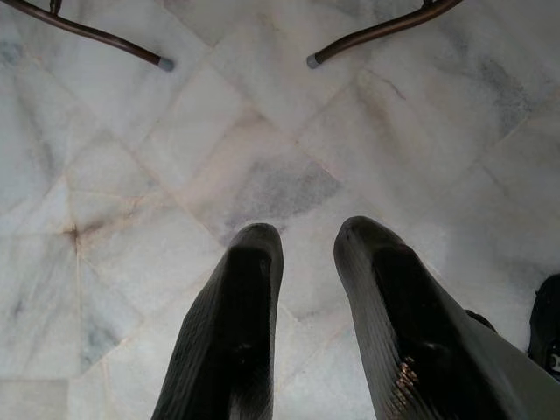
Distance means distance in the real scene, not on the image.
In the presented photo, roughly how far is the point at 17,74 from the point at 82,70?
0.618 ft

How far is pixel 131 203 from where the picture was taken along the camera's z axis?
2.597 feet

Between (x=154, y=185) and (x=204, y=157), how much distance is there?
0.425 ft

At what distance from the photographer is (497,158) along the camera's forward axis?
2.131ft

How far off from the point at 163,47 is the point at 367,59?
471mm

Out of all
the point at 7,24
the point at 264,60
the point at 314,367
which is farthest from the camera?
the point at 7,24

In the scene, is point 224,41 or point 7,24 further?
point 7,24

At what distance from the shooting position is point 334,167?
2.312ft

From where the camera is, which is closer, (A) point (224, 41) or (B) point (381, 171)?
(B) point (381, 171)

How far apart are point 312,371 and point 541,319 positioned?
1.335 ft

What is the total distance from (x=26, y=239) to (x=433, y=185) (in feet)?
3.013

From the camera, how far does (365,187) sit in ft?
2.257

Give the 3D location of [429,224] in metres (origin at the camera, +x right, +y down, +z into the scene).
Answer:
(0.271, 0.025, 0.659)

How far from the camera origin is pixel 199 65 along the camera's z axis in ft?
2.619

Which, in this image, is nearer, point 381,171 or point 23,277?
point 381,171

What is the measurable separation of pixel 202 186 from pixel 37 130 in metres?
0.473

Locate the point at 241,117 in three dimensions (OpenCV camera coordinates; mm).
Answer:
(-89, -199, 758)

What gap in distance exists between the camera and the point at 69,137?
2.789ft

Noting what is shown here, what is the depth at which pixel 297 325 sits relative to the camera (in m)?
0.683

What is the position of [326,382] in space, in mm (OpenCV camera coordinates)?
(81, 321, 661)

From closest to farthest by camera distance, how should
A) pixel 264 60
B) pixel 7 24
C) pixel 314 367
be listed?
pixel 314 367 < pixel 264 60 < pixel 7 24

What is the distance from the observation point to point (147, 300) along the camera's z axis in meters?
0.759

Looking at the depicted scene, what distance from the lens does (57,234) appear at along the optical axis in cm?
82.5
